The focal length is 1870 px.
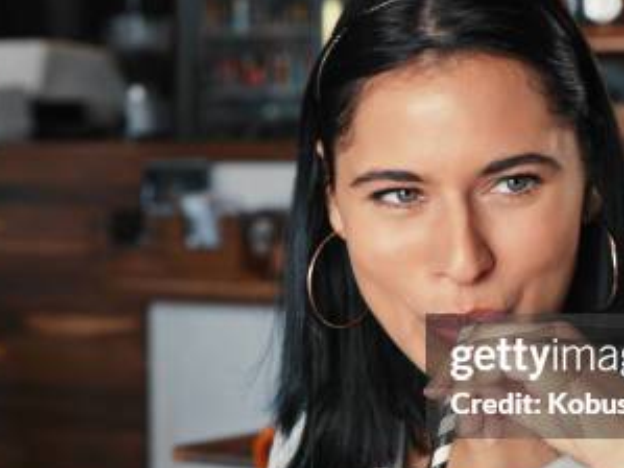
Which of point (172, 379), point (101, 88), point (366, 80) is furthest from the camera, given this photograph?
point (101, 88)

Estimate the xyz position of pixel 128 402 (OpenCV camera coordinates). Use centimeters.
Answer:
(-62, 57, 629)

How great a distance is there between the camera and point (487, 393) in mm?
674

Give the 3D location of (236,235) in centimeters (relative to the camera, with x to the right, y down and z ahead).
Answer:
(-24, 0, 598)

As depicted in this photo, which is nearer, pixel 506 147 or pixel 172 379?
pixel 506 147

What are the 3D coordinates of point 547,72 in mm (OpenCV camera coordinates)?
(142, -97, 1128)

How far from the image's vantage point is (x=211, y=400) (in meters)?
6.07

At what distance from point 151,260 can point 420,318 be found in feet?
16.9

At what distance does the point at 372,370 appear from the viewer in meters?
1.34

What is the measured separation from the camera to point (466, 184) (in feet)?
3.23

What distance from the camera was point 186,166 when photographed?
6.11 m

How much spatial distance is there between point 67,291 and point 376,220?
5427mm

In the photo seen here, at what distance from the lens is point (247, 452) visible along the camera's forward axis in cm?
305

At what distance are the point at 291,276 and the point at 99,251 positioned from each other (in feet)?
16.2

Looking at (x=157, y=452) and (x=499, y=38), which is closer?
(x=499, y=38)

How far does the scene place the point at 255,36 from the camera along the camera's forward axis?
28.9ft

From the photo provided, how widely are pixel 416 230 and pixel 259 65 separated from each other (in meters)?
7.85

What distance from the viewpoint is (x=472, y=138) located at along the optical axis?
40.3 inches

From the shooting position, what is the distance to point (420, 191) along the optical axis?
101cm

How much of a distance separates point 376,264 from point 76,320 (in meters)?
5.38

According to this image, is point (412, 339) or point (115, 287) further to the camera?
point (115, 287)

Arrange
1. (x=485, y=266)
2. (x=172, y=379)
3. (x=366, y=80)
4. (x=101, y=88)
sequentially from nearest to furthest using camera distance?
(x=485, y=266), (x=366, y=80), (x=172, y=379), (x=101, y=88)

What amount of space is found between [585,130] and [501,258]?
18 cm
